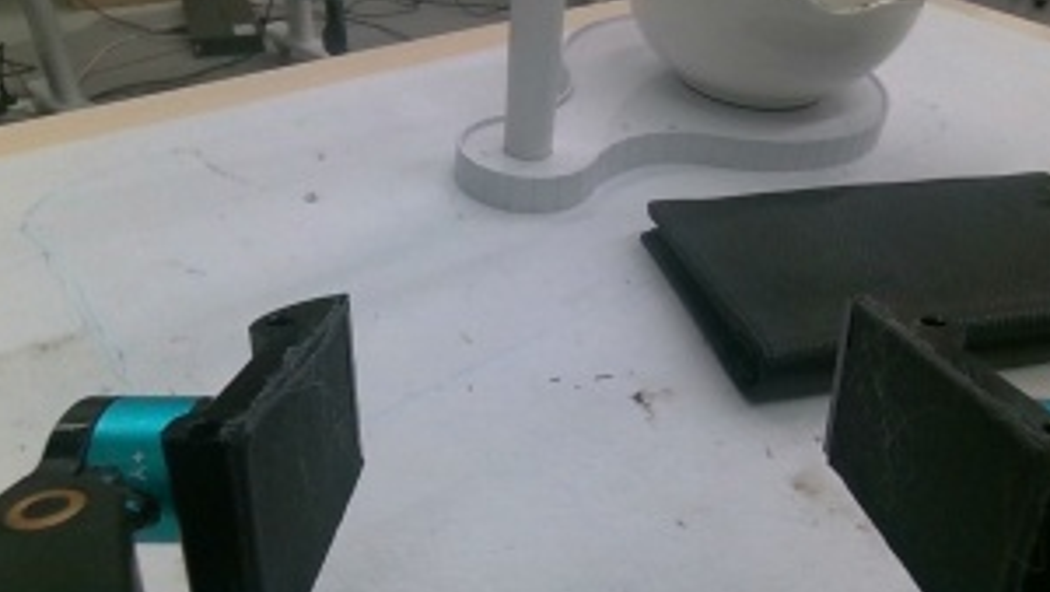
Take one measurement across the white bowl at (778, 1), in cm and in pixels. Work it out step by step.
True size ≈ 12.0 cm
Opposite edges: (635, 14), (918, 14)
Size in the image = 918 - 635 = 283 px
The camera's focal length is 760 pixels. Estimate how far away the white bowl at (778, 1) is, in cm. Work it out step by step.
Depth = focal length · true size / size in the image = 760 · 12.0 / 283 = 32.2 cm
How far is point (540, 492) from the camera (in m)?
0.195
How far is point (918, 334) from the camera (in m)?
0.093
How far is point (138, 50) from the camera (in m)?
1.801
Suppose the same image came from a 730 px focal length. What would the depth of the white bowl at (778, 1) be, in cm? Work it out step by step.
Depth = focal length · true size / size in the image = 730 · 12.0 / 283 = 31.0 cm
